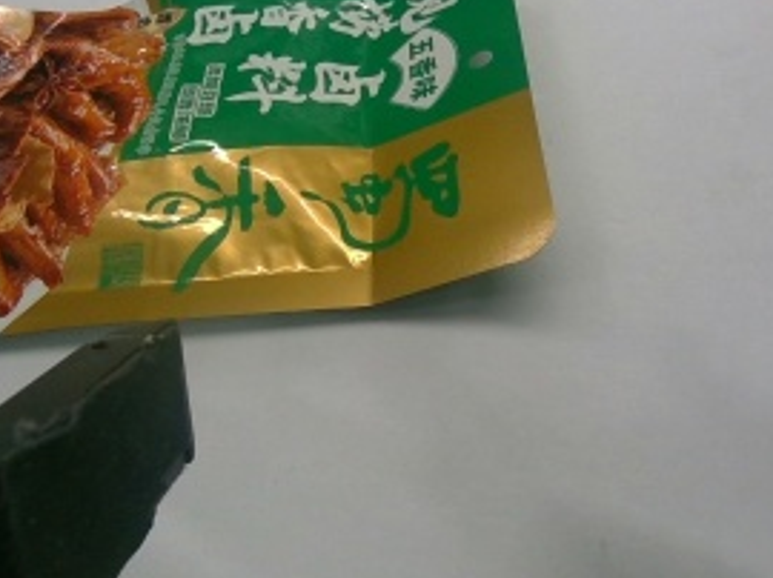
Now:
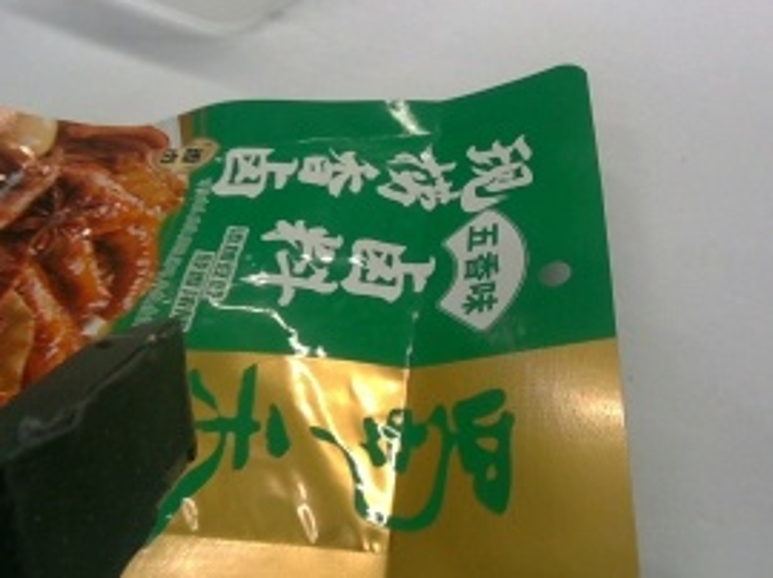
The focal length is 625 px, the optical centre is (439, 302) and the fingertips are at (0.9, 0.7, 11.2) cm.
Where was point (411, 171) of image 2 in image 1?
[357, 11]
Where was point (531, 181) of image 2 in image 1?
[456, 1]
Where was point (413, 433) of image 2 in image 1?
[381, 187]
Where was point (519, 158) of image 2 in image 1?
out of view
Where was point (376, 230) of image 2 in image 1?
[333, 55]
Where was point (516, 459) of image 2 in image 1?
[462, 181]
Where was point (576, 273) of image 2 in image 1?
[497, 55]
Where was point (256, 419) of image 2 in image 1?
[255, 193]
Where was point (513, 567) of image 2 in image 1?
[466, 244]
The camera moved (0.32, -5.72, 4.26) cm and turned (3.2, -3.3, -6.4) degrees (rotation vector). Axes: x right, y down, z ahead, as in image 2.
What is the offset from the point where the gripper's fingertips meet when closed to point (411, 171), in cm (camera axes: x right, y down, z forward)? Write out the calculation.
Same point in image 1: (357, 11)
Lens distortion: small
Without the rotation = (357, 11) rotated by (-3.2, 3.3, 6.4) degrees = (425, 48)
Shift in y = 48 - 171 = -123 px
Pixels from centre = 48 - 302 = -254 px
Depth = (focal length * move down - pixels from centre * move ahead) / shift = (625 * (-5.72) - (-254) * 4.26) / (-123) = (-3575 - (-1082.04)) / (-123) = -2492.96 / (-123) = 20.3 cm
Right of the camera = (x - centre x) * depth / focal length = (411 - 439) * 20.3 / 625 = -0.9 cm
Down from the camera = (y - centre y) * depth / focal length = (171 - 302) * 20.3 / 625 = -4.3 cm
Offset = (right, down, depth) - fingertips = (-0.9, -4.3, 20.3) - (0.9, 0.7, 11.2) = (-1.8, -5.0, 9.1) cm
Would closing now pinch that exact spot? no
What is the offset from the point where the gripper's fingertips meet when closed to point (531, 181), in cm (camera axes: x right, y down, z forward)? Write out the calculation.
Same point in image 1: (456, 1)
Lens distortion: small
Without the rotation = (456, 1) rotated by (-3.2, 3.3, 6.4) degrees = (522, 47)
Shift in y = 47 - 181 = -134 px
Pixels from centre = 47 - 302 = -255 px
Depth = (focal length * move down - pixels from centre * move ahead) / shift = (625 * (-5.72) - (-255) * 4.26) / (-134) = (-3575 - (-1086.3)) / (-134) = -2488.7 / (-134) = 18.6 cm
Right of the camera = (x - centre x) * depth / focal length = (531 - 439) * 18.6 / 625 = 2.7 cm
Down from the camera = (y - centre y) * depth / focal length = (181 - 302) * 18.6 / 625 = -3.6 cm
Offset = (right, down, depth) - fingertips = (2.7, -3.6, 18.6) - (0.9, 0.7, 11.2) = (1.8, -4.3, 7.4) cm
Would closing now pinch that exact spot? no
